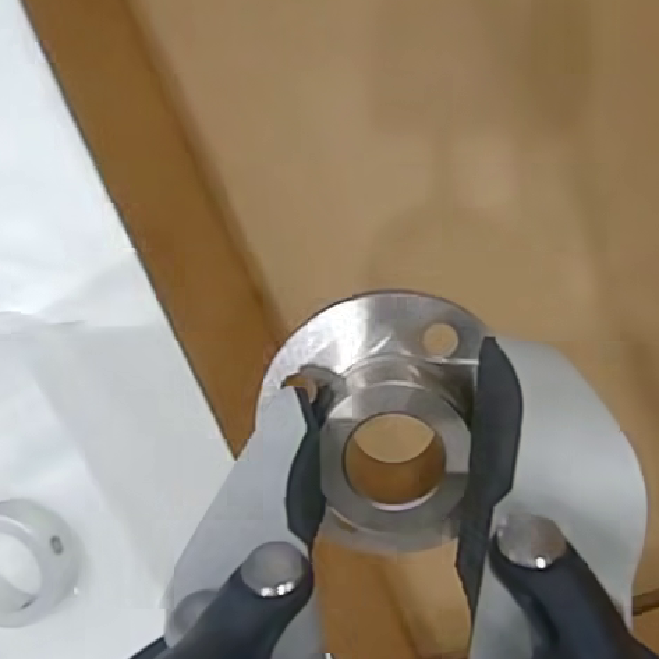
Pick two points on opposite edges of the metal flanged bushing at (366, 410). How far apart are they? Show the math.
Real size ≈ 4.9 cm
Edges: (349, 542), (382, 291)
Size in pixels = √((382 − 349)² + (542 − 291)²) = 253 px
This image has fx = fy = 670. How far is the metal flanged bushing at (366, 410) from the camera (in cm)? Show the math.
Distance = focal length × real size / size in pixels = 670 × 4.9 / 253 = 13.0 cm
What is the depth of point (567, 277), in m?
0.240
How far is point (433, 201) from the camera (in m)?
0.237
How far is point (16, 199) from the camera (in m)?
0.247
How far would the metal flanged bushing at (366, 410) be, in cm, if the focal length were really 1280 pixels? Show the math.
Distance = focal length × real size / size in pixels = 1280 × 4.9 / 253 = 24.8 cm
